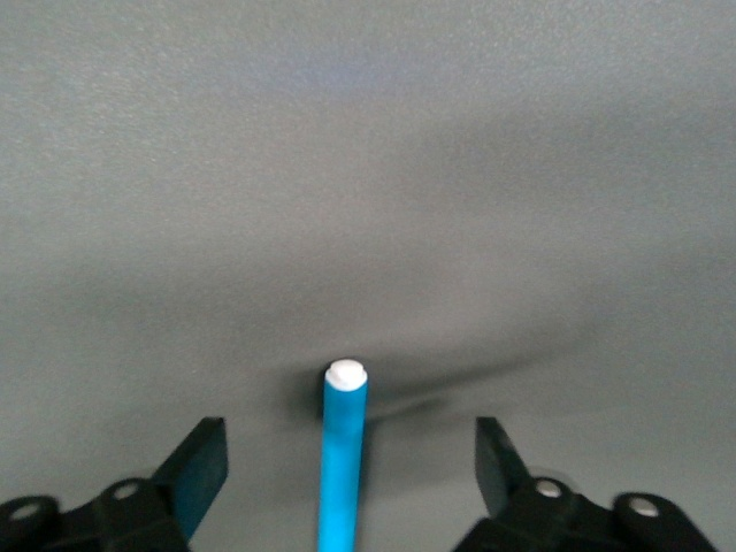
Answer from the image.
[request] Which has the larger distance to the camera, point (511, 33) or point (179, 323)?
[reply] point (179, 323)
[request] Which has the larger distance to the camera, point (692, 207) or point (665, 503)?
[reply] point (692, 207)
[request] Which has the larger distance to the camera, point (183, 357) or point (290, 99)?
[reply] point (183, 357)
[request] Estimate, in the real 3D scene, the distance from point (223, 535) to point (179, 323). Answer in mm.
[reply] around 105 mm
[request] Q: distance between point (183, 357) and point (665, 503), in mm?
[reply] around 155 mm
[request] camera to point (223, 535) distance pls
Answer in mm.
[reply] around 199 mm
